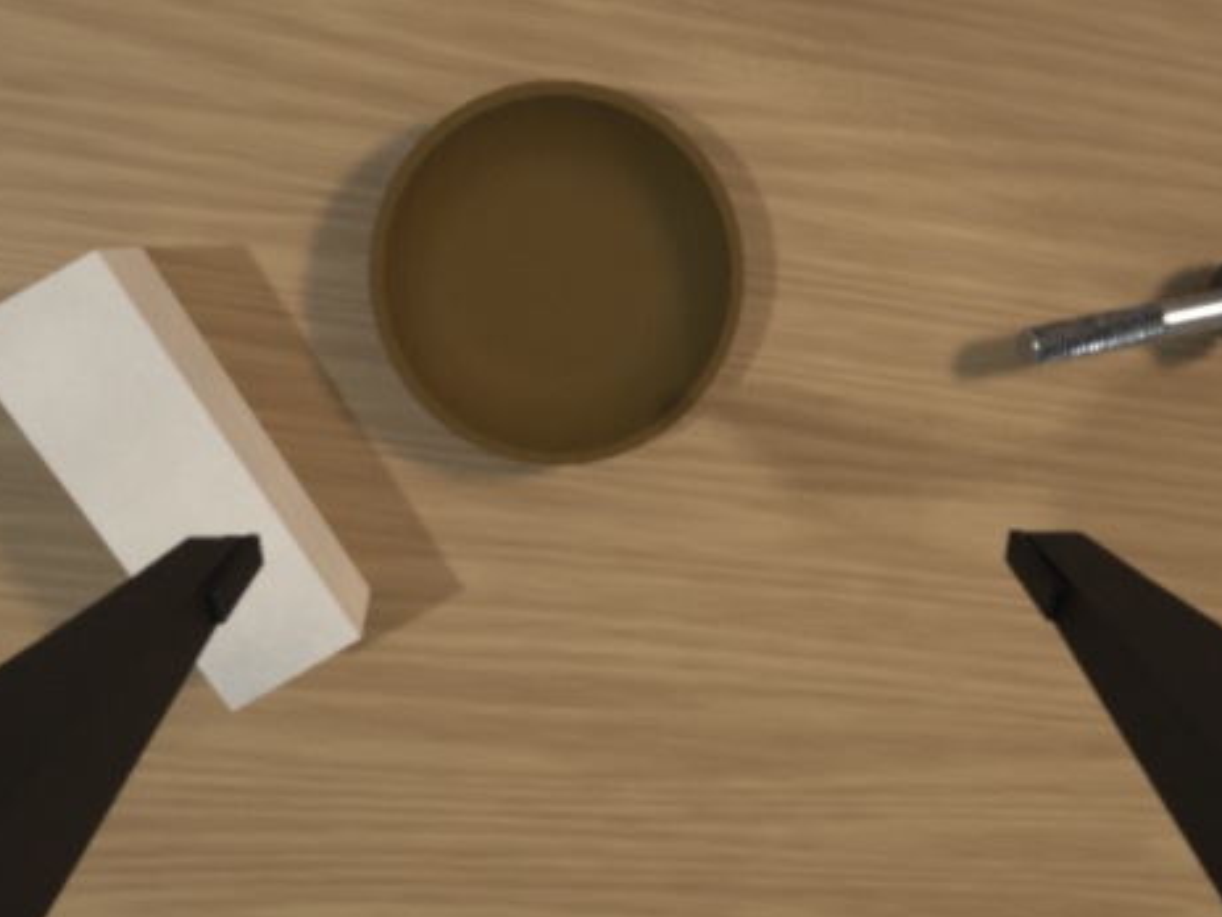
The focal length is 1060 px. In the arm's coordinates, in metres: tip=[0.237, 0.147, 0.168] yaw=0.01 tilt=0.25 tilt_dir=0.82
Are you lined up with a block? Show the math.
Block: pixel (167, 457)
Where the gripper would land: (539, 394)
Offset right in the picture ≈ -0.078 m
Offset up in the picture ≈ -0.005 m
Picture right, in the arm's axes = (cos(yaw), sin(yaw)) = (cos(0.01), sin(0.01)) = (1.000, 0.010)
Picture up, in the arm's axes = (-sin(yaw), cos(yaw)) = (-0.010, 1.000)
Move = offset right * picture right + offset up * picture up = -0.078 * (1.000, 0.010) + (-0.005) * (-0.010, 1.000) = (-0.078, -0.006) m
New position = tip + move = (0.237, 0.147) + (-0.078, -0.006) = (0.159, 0.141) m
Length of the move = sqrt((-0.078)^2 + (-0.006)^2) = 0.078 m
Lined up (within 0.02 m)? 0.078 >= 0.02, so no
